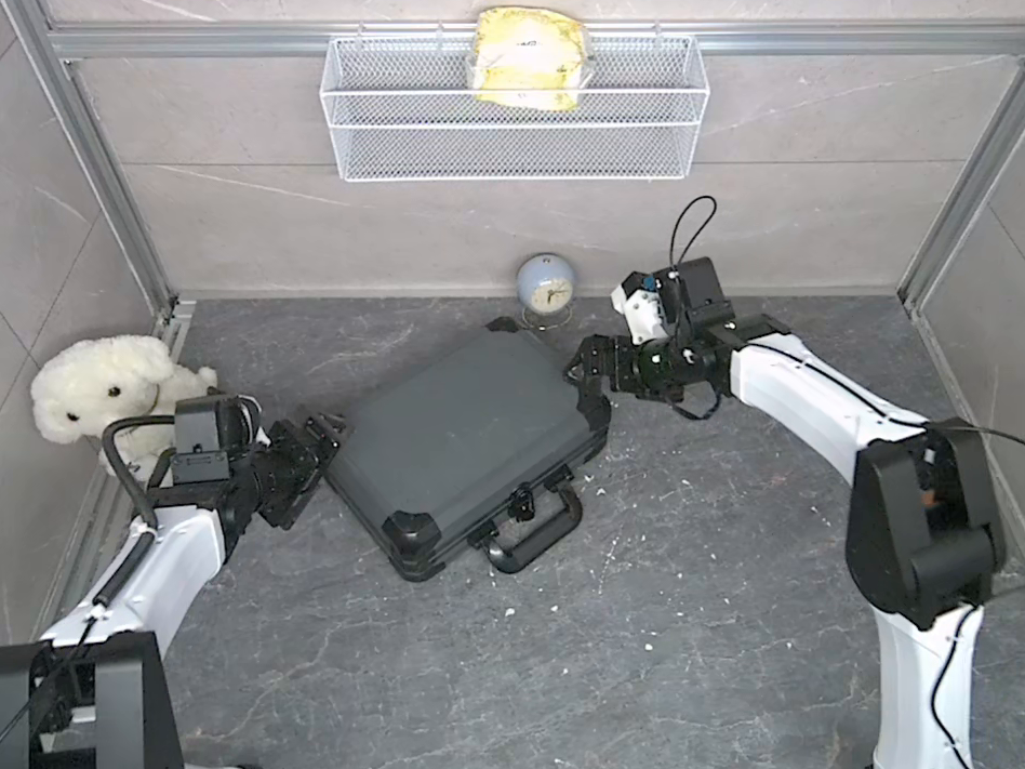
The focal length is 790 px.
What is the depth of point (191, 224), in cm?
117.3
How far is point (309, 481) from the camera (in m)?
0.809
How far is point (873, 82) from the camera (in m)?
0.999
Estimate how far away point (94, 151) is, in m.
1.035
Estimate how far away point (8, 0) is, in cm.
88.1
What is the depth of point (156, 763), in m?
0.443
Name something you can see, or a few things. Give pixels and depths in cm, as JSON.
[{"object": "yellow packet in basket", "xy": [527, 58], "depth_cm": 87.7}, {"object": "white wire mesh basket", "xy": [385, 114], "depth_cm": 90.6}]
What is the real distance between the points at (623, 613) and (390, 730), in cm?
28.6
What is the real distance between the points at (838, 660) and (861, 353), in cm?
47.7
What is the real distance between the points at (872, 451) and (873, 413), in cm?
5.2
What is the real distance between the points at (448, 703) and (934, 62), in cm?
96.0
